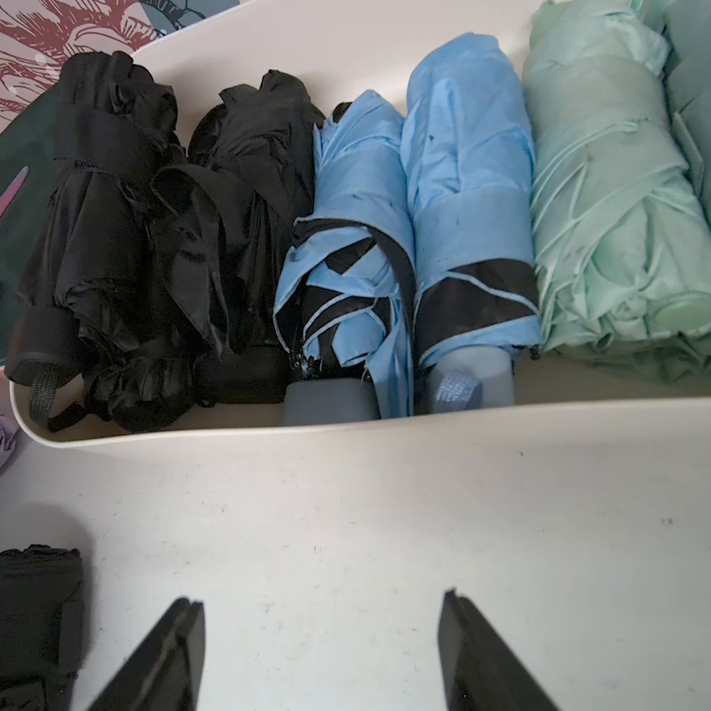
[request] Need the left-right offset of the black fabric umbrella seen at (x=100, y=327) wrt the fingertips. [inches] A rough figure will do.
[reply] Close to 4 inches left.
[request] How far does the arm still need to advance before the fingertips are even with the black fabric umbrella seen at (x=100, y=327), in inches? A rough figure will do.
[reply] 5 inches forward.
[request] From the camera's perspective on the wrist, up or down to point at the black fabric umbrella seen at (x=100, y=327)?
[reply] Move up in the image.
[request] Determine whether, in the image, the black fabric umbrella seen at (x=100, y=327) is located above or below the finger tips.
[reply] The black fabric umbrella seen at (x=100, y=327) appears above the finger tips in the image.
